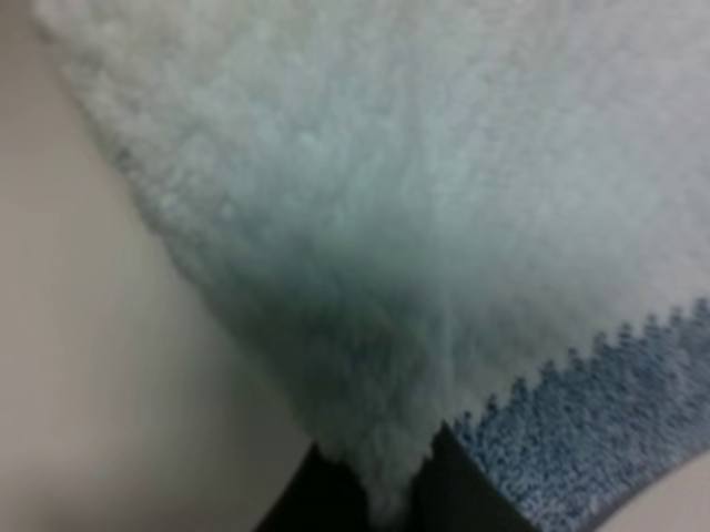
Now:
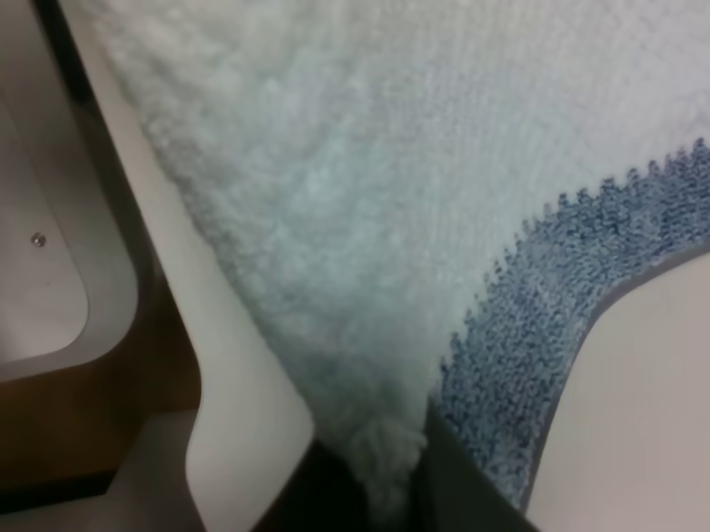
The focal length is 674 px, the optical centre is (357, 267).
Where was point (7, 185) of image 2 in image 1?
out of view
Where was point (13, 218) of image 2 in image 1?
out of view
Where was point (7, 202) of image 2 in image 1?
out of view
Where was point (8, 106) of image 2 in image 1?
out of view
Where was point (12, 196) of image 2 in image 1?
out of view
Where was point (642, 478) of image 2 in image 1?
out of view
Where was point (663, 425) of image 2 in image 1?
out of view
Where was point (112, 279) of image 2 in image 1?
out of view
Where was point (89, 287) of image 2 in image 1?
out of view
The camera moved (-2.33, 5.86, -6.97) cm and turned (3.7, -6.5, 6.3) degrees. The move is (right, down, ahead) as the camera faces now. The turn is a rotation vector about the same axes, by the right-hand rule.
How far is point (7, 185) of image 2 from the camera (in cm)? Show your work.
Same point in image 1: out of view, so can't triangulate
Depth: about 25.3 cm
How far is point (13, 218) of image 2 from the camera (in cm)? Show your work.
Same point in image 1: out of view, so can't triangulate
Depth: about 25.8 cm
